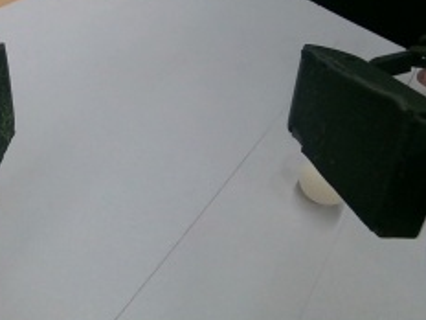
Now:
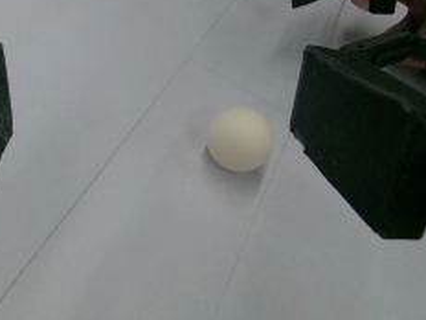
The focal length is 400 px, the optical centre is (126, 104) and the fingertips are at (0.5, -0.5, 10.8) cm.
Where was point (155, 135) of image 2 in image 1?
[257, 169]
